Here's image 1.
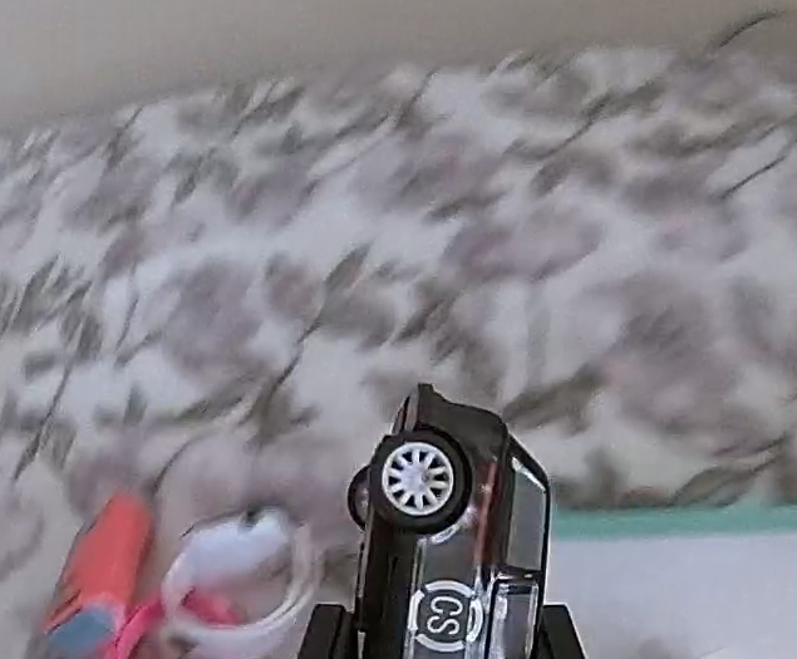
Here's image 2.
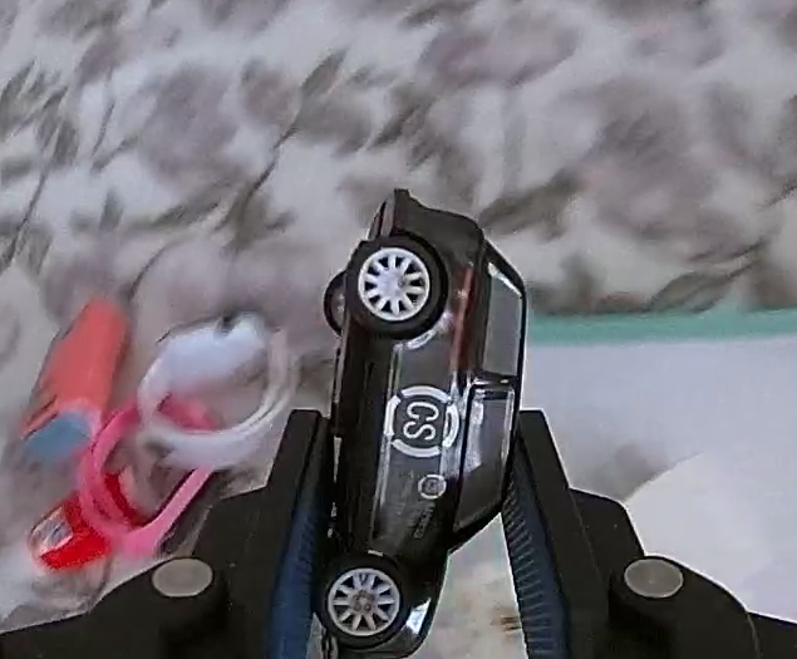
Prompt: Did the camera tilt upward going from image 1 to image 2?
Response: no

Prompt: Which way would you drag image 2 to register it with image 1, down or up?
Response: down

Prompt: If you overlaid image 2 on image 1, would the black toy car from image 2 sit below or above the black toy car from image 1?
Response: above

